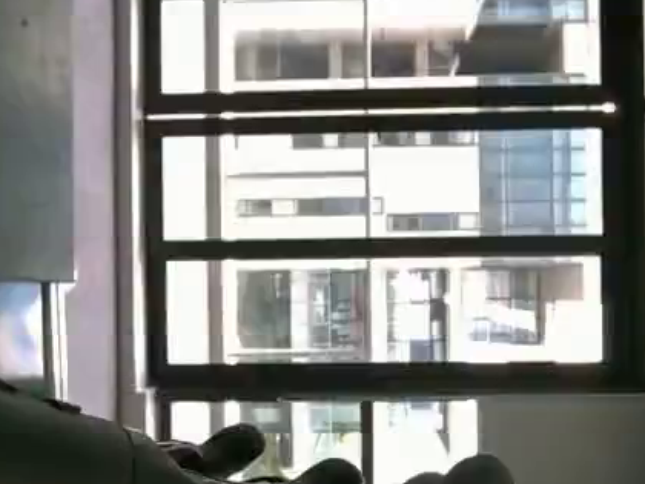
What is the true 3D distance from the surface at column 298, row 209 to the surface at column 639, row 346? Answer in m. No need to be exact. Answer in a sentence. I get 1.9 metres.
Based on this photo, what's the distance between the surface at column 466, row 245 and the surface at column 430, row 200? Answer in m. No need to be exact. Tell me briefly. 0.3 metres or so.
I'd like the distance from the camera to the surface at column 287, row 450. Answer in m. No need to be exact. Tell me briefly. Looks like 3.5 metres.
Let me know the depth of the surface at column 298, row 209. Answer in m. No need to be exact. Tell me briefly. Somewhere near 3.6 metres.
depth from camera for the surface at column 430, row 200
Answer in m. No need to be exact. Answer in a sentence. It's about 3.5 metres away.
